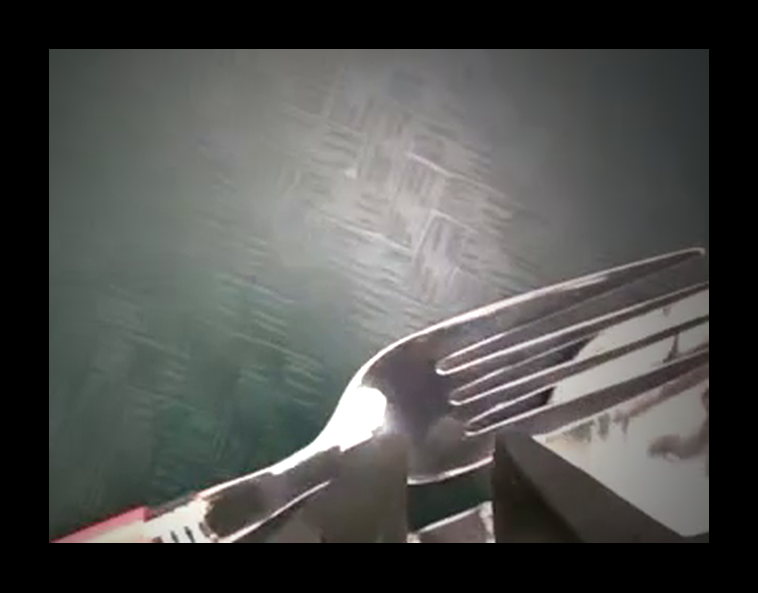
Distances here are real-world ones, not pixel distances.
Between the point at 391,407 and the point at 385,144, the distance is 2 inches.
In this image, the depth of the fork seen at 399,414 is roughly 5 inches.
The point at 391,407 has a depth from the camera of 5 inches.
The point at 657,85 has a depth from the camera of 5 inches.
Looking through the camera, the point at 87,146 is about 5 inches away.
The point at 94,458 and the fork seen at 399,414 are 2 inches apart.
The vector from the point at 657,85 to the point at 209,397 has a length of 4 inches.
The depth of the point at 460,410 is 5 inches.
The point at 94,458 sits 5 inches from the camera.
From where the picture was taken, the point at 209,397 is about 5 inches away.
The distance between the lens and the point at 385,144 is 5 inches.
